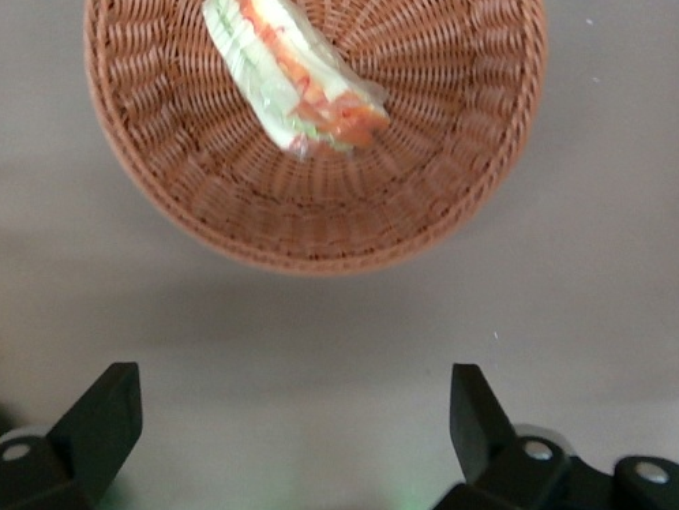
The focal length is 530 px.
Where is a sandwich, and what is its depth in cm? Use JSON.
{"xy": [292, 74], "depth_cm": 28.3}
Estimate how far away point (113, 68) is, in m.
0.344
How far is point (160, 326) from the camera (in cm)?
48.2
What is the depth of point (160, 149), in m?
0.378
